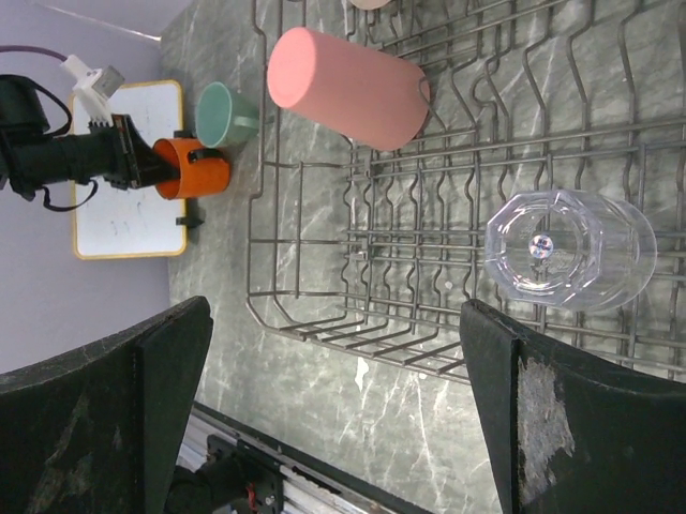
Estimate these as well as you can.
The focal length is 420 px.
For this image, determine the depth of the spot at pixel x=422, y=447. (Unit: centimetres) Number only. 41.2
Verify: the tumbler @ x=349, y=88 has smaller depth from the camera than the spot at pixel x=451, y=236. Yes.
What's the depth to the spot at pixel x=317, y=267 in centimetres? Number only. 51.3
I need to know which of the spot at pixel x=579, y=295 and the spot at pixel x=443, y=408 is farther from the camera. spot at pixel x=443, y=408
